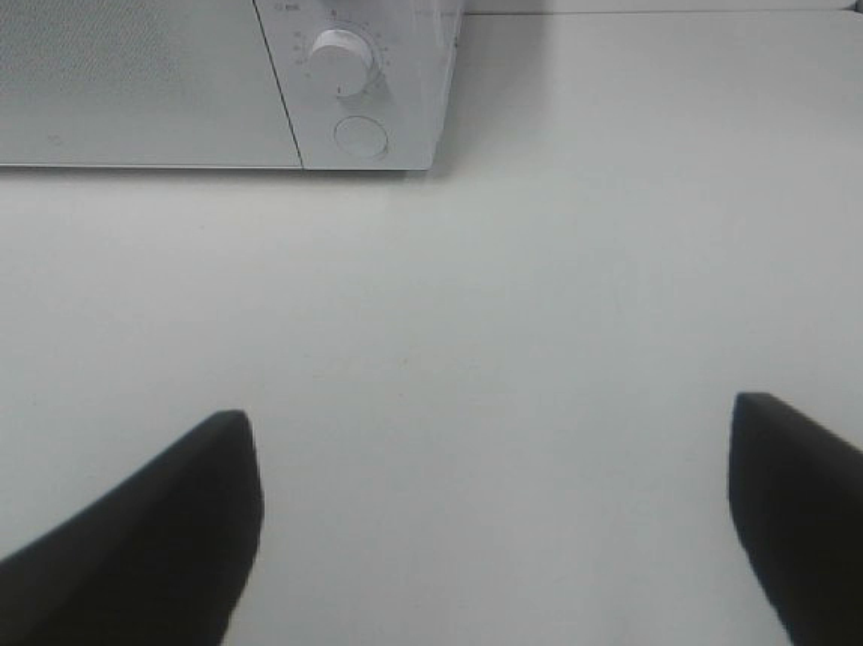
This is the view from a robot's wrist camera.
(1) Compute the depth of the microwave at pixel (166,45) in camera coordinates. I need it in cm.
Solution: 46.9 centimeters
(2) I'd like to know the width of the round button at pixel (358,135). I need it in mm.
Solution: 35 millimeters
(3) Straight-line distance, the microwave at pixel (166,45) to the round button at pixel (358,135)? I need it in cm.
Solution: 12.8 centimeters
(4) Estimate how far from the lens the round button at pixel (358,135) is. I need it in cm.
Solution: 50.8 centimeters
